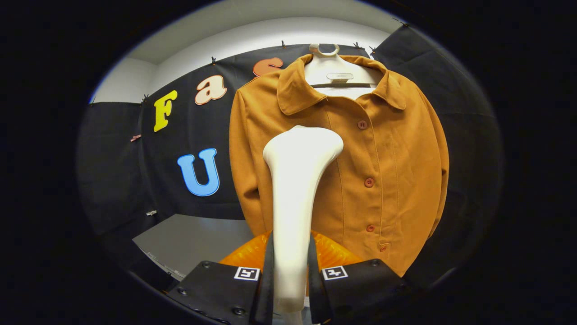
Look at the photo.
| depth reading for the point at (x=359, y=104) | 7.0 in |
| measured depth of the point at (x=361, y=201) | 8.4 in |
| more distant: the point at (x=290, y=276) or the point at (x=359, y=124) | The point at (x=359, y=124) |
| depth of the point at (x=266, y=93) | 8.9 in |
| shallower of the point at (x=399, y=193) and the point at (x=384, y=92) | The point at (x=384, y=92) |
